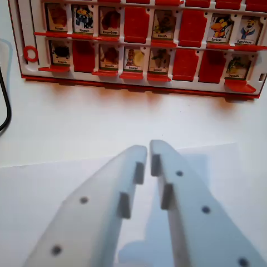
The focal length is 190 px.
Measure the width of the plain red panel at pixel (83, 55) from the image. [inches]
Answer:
1.1 in.
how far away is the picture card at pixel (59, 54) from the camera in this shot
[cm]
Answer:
24.0 cm.
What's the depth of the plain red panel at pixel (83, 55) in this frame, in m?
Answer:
0.238 m.
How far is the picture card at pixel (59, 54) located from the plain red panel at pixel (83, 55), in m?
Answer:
0.030 m.
